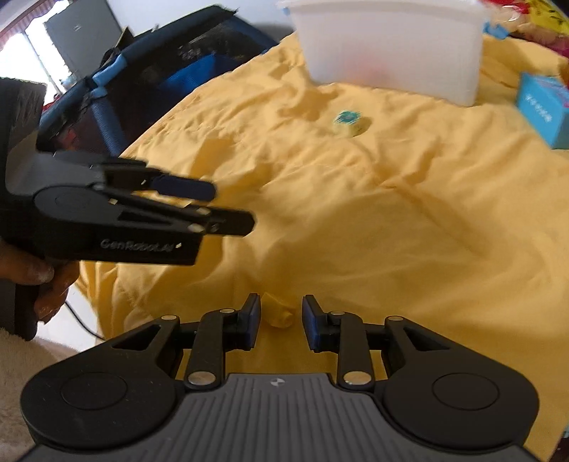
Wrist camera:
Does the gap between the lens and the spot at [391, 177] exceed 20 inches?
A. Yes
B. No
B
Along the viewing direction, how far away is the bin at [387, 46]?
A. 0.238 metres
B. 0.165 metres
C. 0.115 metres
A
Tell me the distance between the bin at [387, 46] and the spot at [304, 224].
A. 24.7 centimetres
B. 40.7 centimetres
A
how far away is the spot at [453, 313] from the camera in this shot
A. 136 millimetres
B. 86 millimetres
A
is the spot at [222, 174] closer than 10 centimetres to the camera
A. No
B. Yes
A
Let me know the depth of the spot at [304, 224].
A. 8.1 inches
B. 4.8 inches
A
